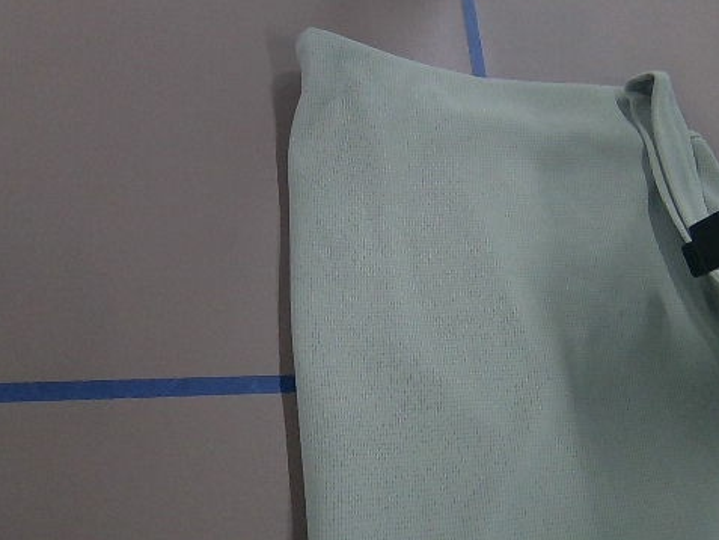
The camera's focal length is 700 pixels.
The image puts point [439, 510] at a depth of 37.7cm.
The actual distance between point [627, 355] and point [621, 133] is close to 16.2cm.
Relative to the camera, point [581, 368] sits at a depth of 42.9cm.
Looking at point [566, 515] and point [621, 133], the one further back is point [621, 133].
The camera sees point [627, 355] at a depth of 44.0cm.
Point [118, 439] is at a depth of 35.4cm.
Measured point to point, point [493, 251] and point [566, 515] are 16.2cm apart.
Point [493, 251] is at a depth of 44.4cm.
